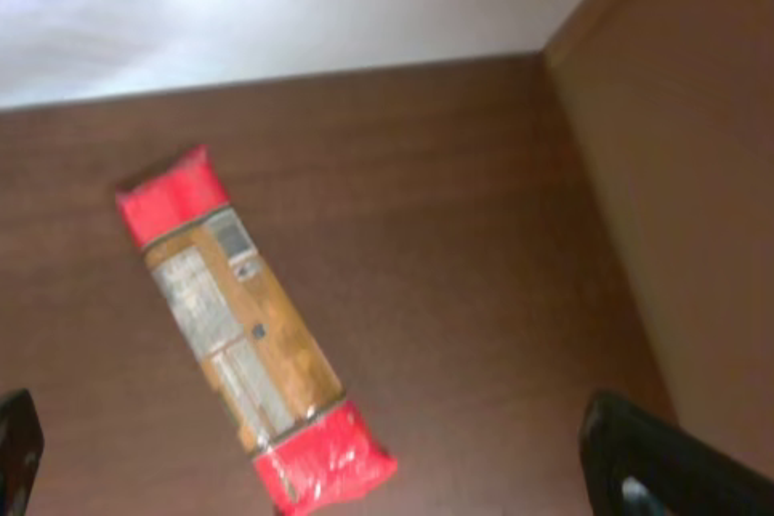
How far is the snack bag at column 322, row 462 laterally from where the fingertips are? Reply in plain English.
Should be 0.004 metres right.
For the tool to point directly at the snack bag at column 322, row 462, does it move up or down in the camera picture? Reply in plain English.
Nudge it down.
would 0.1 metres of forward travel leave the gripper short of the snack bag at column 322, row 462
yes
